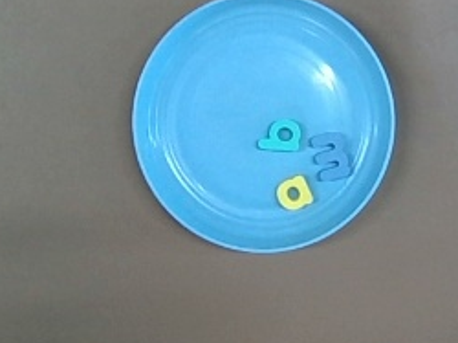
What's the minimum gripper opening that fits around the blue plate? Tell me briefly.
Something like 0.197 metres.
